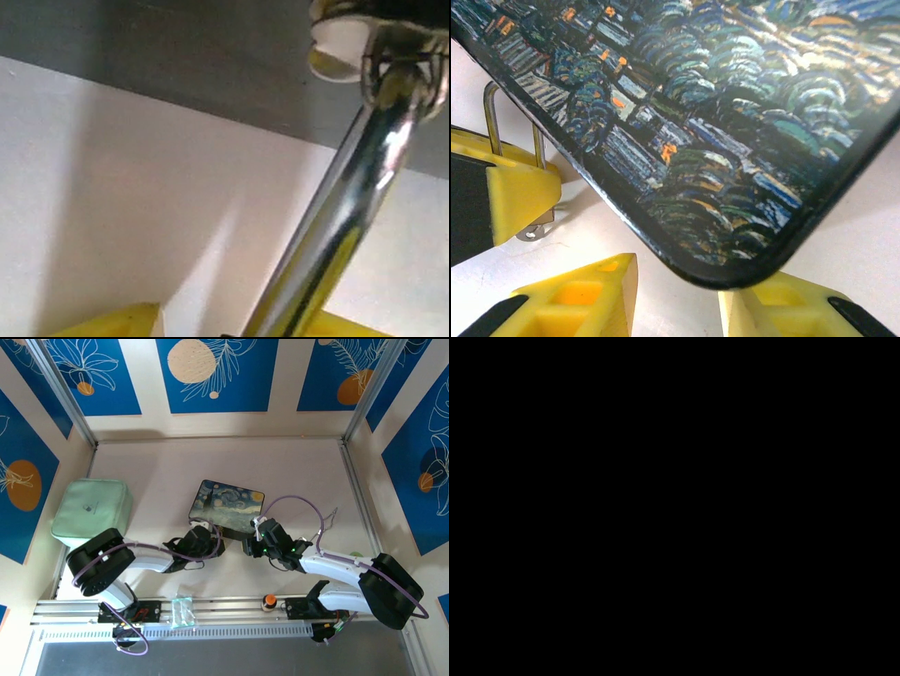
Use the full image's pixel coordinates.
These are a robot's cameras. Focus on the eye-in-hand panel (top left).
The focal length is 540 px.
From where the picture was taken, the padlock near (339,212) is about 0.06 m away.
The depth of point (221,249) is 0.11 m.
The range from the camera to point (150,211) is 0.10 m.
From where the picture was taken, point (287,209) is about 0.13 m away.
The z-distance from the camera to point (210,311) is 0.11 m.
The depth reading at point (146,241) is 0.10 m.
